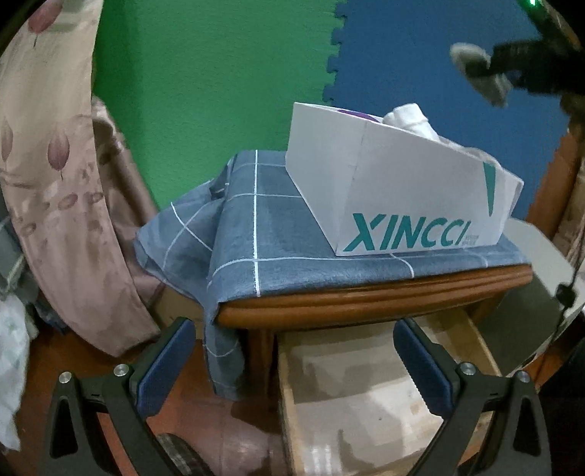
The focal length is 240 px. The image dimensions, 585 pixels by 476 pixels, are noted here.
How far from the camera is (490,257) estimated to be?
0.713ft

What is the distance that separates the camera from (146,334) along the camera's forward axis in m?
0.486

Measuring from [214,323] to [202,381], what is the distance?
48.1 centimetres

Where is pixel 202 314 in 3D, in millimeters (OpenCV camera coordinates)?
(-218, 183, 517)

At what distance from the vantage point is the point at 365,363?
333 millimetres

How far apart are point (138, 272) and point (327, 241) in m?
0.454

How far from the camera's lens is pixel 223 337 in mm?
188

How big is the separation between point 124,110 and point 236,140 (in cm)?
33.4

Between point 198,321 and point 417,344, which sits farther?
point 198,321

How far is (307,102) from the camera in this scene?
19.01 inches

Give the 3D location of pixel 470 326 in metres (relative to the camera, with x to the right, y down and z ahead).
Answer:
(0.332, 0.159, 0.323)

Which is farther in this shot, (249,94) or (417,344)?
(249,94)

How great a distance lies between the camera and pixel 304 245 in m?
0.203

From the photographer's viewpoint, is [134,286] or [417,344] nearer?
[417,344]

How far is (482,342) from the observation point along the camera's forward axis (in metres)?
0.288

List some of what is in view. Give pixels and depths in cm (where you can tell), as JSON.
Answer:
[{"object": "blue checked cloth", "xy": [258, 228], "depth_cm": 22.0}, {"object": "open drawer", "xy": [354, 404], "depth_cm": 27.4}, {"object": "wooden tabletop", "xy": [373, 300], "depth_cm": 17.2}, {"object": "floral curtain", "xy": [56, 182]}]

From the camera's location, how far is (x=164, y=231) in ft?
1.441

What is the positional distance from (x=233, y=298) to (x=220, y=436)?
0.490 m
